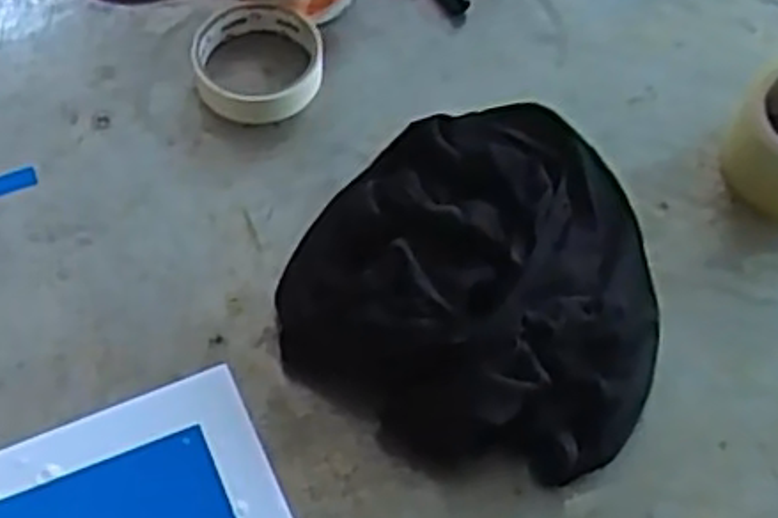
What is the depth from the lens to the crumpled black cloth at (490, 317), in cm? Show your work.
Edge pixels: (274, 297), (657, 297)
Actual size across the line of sight ~ 21.9 cm
Size in pixels = 657 - 274 = 383 px
Focal length ~ 1050 px
Depth = focal length * actual size / size in pixels = 1050 * 21.9 / 383 = 60.0 cm
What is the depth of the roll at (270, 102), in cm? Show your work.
Edge pixels: (190, 61), (323, 61)
Actual size across the line of sight ~ 8.9 cm
Size in pixels = 323 - 190 = 133 px
Depth = focal length * actual size / size in pixels = 1050 * 8.9 / 133 = 70.3 cm
